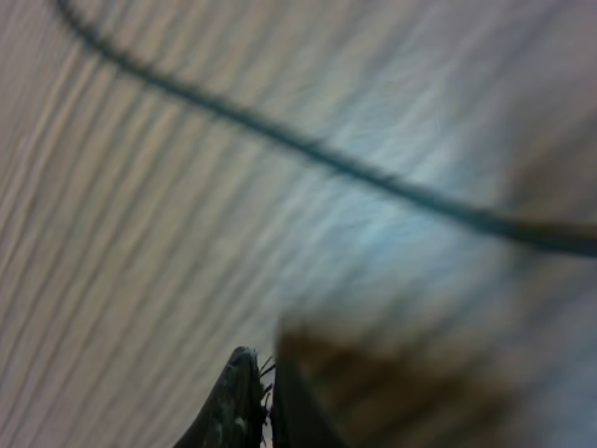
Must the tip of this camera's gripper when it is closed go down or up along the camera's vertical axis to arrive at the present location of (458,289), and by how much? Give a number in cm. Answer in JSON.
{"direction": "up", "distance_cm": 2.0}

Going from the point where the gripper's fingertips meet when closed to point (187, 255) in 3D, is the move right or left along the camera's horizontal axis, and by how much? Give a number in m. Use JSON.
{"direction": "left", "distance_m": 0.028}

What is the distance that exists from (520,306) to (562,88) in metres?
0.046

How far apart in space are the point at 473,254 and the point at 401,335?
0.084ft

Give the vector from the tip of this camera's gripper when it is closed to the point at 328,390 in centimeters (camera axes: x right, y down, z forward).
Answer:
(1.5, 1.0, 1.3)

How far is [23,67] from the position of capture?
14.8 cm

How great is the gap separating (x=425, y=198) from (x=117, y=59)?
0.352 feet

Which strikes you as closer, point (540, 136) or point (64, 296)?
point (540, 136)

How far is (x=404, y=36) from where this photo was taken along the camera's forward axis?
0.095m

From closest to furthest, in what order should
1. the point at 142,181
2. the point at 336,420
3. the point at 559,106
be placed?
1. the point at 559,106
2. the point at 336,420
3. the point at 142,181

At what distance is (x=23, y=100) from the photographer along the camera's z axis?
149 millimetres

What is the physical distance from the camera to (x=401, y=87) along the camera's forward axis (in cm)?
9.6

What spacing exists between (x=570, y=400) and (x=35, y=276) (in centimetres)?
17.4

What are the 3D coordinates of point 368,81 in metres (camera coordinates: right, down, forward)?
(0.017, -0.035, 0.099)

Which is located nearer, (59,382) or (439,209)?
(439,209)

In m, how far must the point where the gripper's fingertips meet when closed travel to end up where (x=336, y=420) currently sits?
0.027

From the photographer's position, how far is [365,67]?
9.9cm

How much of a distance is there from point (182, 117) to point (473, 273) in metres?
0.090

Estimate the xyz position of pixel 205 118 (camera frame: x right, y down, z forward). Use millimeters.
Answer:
(-28, -31, 117)

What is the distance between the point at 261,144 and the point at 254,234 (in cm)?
2.5

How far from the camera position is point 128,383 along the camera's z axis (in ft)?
0.446

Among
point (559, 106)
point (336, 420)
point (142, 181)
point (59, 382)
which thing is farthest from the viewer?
point (59, 382)

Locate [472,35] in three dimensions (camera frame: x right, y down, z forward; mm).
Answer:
(38, -41, 90)

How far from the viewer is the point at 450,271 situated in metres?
0.095

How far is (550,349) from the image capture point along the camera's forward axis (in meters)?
0.088

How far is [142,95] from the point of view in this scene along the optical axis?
12.6 cm
